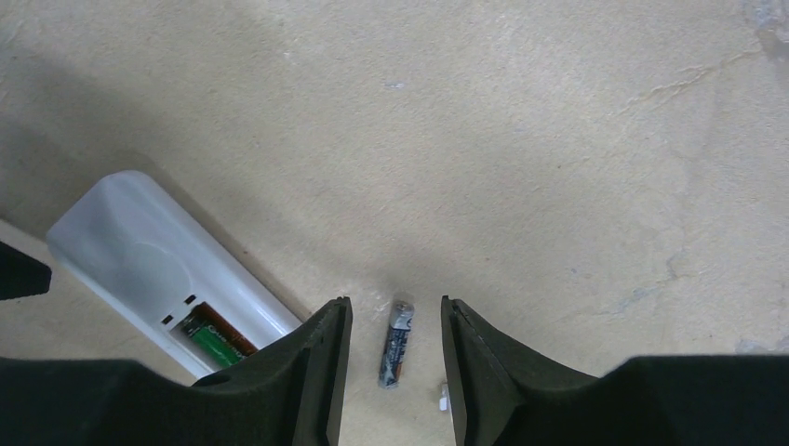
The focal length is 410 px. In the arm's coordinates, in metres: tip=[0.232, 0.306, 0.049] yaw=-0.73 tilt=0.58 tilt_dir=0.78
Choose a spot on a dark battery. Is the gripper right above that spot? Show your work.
Dark battery: pixel (401, 316)
Spot straight below the gripper: (393, 267)
Offset right in the image ≈ 0.004 m
Offset up in the image ≈ -0.021 m
Image right, in the arm's axes = (cos(yaw), sin(yaw)) = (cos(-0.73), sin(-0.73)) = (0.745, -0.667)
Image up, in the arm's axes = (-sin(yaw), cos(yaw)) = (0.667, 0.745)
Move = offset right × image right + offset up × image up = 0.004 × (0.745, -0.667) + (-0.021) × (0.667, 0.745) = (-0.011, -0.018) m
Goal = tip + move = (0.232, 0.306) + (-0.011, -0.018) = (0.221, 0.288) m
Distance to move = √((-0.011)² + (-0.018)²) = 0.021 m
Lined up (within 0.02 m)? 0.021 ≥ 0.02, so no
